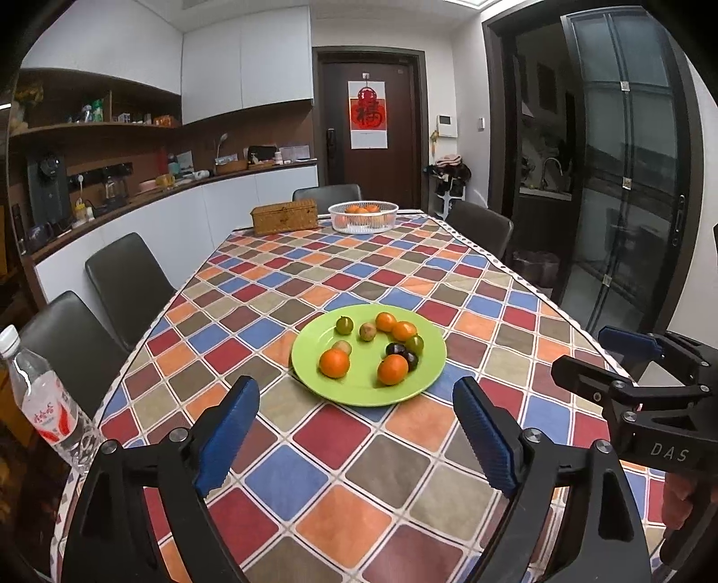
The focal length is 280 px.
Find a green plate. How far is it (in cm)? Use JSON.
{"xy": [360, 389], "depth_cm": 32.9}
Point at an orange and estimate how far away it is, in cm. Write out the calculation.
Pixel: (392, 369)
Endpoints: (381, 382), (403, 357)
Size in the image = √((403 - 381)² + (382 - 357)²) = 33 px
Real size ≈ 4.1 cm
Depth = focal length × real size / size in the image = 280 × 4.1 / 33 = 34.8 cm
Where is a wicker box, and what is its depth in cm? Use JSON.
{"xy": [297, 215], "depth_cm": 98.4}
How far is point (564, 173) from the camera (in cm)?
214.5
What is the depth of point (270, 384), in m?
0.354
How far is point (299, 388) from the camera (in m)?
0.347
